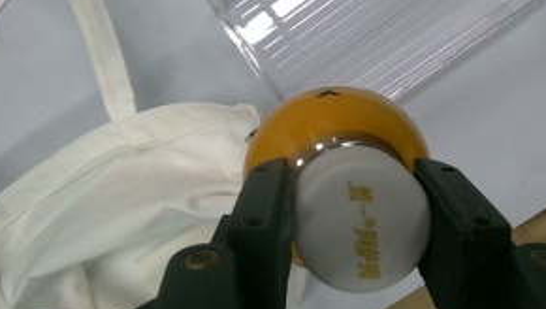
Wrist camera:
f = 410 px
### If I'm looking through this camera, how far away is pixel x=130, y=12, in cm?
It's 37.8 centimeters away.

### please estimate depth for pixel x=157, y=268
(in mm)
About 417 millimeters.

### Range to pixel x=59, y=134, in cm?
Estimated at 40.3 centimeters.

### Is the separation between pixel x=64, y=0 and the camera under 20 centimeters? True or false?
False.

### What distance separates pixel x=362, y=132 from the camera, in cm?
The depth is 11.4 centimeters.

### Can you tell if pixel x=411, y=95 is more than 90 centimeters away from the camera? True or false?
False.

